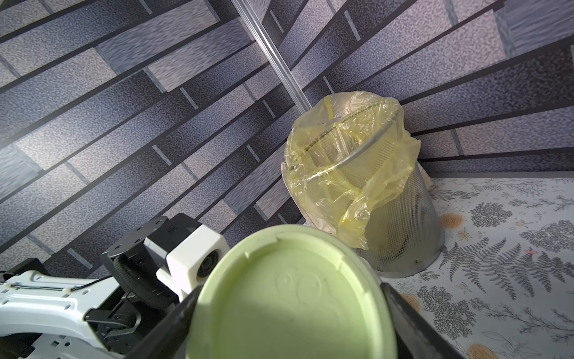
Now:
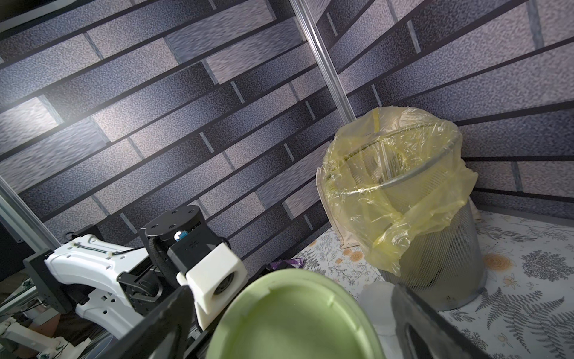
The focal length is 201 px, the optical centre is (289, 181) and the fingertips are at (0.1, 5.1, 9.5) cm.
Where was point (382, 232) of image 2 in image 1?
[345, 210]
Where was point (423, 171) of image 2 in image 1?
[372, 145]
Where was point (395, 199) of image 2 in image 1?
[352, 176]
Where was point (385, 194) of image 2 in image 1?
[342, 172]
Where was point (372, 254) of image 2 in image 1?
[339, 234]
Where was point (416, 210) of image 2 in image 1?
[372, 183]
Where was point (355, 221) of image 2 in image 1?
[320, 206]
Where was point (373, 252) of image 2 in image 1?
[340, 232]
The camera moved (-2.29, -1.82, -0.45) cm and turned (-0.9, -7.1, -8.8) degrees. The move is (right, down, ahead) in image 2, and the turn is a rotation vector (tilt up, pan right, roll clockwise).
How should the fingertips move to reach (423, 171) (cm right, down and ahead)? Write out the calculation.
Match in image 1: (372, 145)
Lens distortion: small, but non-square pixels can throw off triangulation
Depth ≈ 26.9 cm
Right of the camera = (x - centre x) · depth / focal length = (423 - 289) · 26.9 / 201 = 17.9 cm
Down from the camera = (y - centre y) · depth / focal length = (171 - 181) · 26.9 / 201 = -1.3 cm
From the fingertips = (right, down, depth) - fingertips = (17.9, -1.3, 26.9) - (0.1, 5.1, 9.5) = (17.8, -6.4, 17.4) cm
If I closed now, would that point be between the fingertips? no
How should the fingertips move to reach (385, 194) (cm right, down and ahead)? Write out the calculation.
Match in image 1: (342, 172)
Lens distortion: small, but non-square pixels can throw off triangulation
Depth ≈ 28.8 cm
Right of the camera ≈ 13.7 cm
Down from the camera ≈ 1.7 cm
From the fingertips = (right, down, depth) - fingertips = (13.7, 1.7, 28.8) - (0.1, 5.1, 9.5) = (13.6, -3.4, 19.3) cm
If I closed now, would that point be between the fingertips? no
